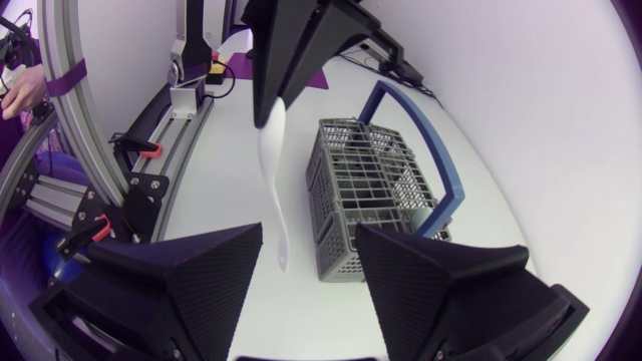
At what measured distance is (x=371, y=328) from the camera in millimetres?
253

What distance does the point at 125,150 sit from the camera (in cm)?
30.6

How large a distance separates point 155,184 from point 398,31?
1.546 metres

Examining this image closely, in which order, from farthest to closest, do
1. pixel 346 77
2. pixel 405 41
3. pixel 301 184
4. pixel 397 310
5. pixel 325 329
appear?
1. pixel 405 41
2. pixel 346 77
3. pixel 301 184
4. pixel 325 329
5. pixel 397 310

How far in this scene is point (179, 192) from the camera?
335 millimetres

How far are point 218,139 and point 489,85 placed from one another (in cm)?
90.5

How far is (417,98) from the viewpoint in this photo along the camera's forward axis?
868mm

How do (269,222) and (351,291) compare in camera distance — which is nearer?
(351,291)

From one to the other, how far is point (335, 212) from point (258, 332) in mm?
182

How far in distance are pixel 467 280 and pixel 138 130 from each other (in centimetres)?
201.1

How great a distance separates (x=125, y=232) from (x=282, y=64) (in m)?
0.272

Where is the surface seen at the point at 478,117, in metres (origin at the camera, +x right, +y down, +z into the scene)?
(0.636, -0.195, 0.683)

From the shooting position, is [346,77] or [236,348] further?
[346,77]

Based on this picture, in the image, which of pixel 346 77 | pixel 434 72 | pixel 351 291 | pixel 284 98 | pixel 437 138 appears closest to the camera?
pixel 284 98

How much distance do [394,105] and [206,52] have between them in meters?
0.620

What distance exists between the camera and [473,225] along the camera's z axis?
1.416ft

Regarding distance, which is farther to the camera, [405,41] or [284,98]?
[405,41]

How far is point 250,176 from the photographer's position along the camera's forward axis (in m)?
0.392

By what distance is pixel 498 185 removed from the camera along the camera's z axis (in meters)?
0.587

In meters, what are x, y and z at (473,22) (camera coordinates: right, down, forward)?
(0.679, -0.614, 0.622)

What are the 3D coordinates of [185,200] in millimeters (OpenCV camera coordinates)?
(-205, 50, 327)

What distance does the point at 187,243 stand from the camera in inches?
2.48

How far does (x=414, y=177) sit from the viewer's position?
30.1 cm
